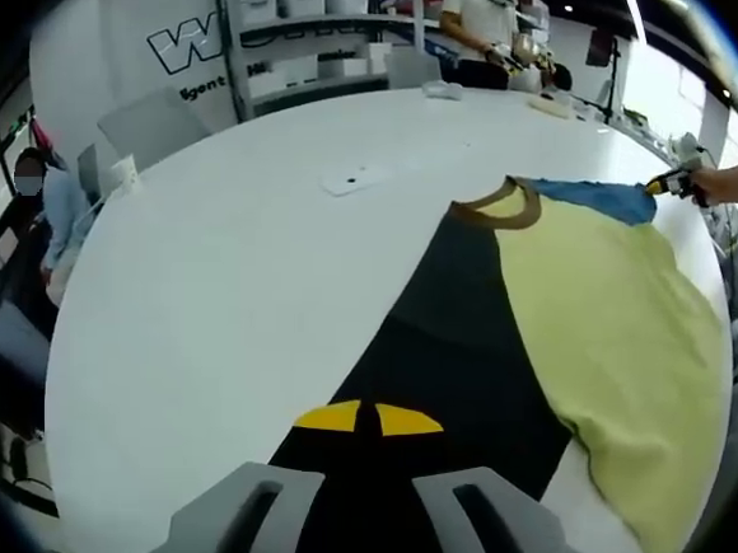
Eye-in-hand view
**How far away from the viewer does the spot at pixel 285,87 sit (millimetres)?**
Its depth is about 1486 millimetres.

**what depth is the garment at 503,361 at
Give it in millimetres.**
About 146 millimetres from the camera.

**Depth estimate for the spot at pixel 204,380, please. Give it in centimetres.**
The camera is 14.8 centimetres from the spot at pixel 204,380.

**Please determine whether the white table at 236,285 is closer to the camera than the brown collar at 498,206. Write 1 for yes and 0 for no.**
1

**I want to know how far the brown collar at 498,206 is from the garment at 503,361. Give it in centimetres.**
The distance is about 17.6 centimetres.

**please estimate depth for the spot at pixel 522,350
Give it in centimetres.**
The camera is 15.0 centimetres from the spot at pixel 522,350.

